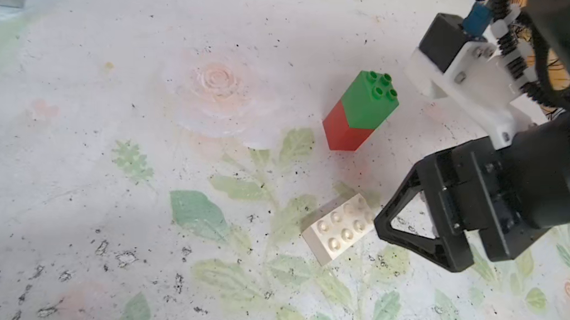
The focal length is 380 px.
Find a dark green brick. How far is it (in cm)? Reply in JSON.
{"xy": [368, 99], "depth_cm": 32.6}
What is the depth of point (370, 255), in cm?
34.2
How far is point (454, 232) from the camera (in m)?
0.223
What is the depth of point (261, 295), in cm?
27.7
